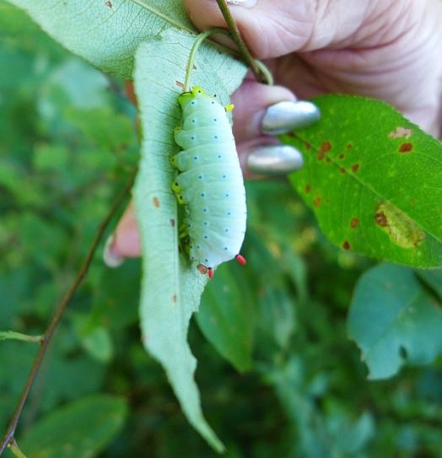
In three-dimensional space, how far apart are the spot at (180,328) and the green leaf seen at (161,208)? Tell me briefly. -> 0.033 meters or so.
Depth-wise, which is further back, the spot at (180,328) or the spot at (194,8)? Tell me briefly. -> My answer is the spot at (194,8).
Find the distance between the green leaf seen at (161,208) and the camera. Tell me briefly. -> It's 0.235 meters away.
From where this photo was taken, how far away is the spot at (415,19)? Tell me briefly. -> 0.350 meters.
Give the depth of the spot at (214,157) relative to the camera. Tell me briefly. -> Its depth is about 0.263 meters.
